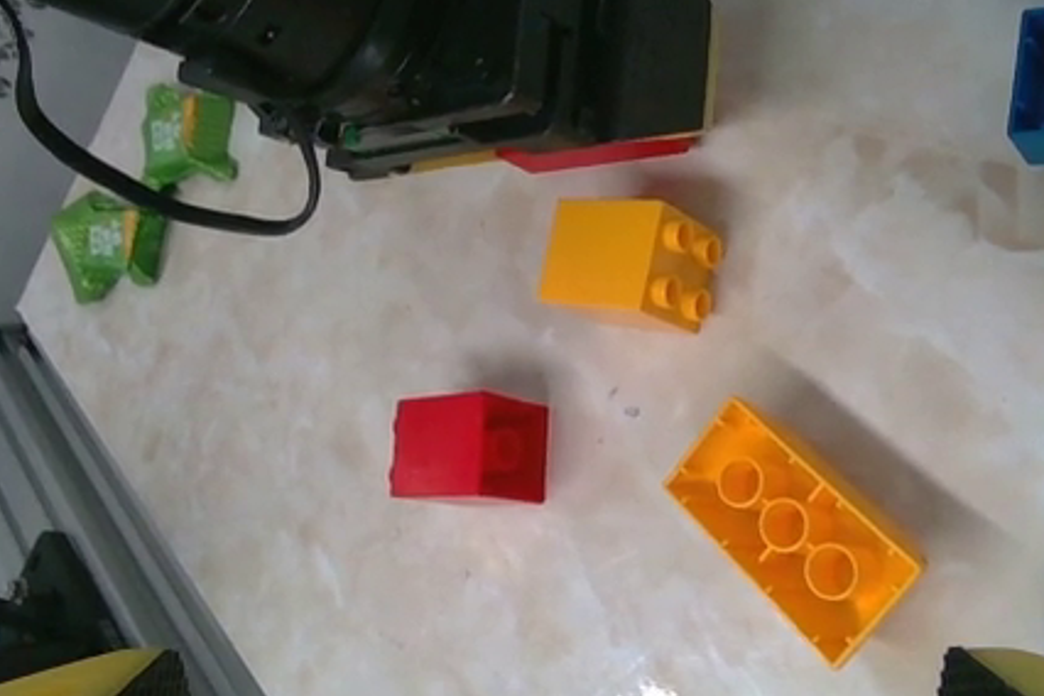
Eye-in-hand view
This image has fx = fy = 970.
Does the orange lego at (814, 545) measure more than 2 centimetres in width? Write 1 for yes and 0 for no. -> 1
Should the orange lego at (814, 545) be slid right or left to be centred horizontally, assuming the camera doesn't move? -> left
